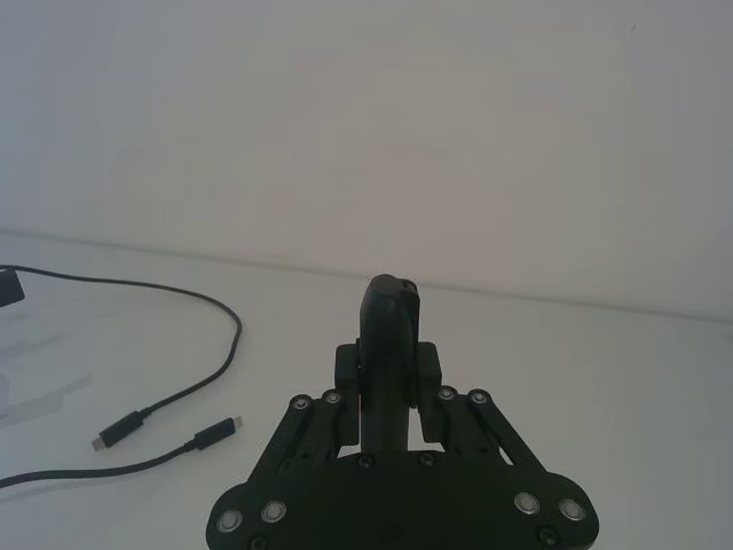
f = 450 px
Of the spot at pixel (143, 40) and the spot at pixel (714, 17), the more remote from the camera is the spot at pixel (143, 40).
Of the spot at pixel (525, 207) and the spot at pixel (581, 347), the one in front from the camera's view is the spot at pixel (581, 347).
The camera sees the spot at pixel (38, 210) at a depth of 71.5 cm.
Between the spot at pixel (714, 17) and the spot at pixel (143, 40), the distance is 61.7 cm.
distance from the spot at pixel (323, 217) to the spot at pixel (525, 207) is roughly 25.4 cm
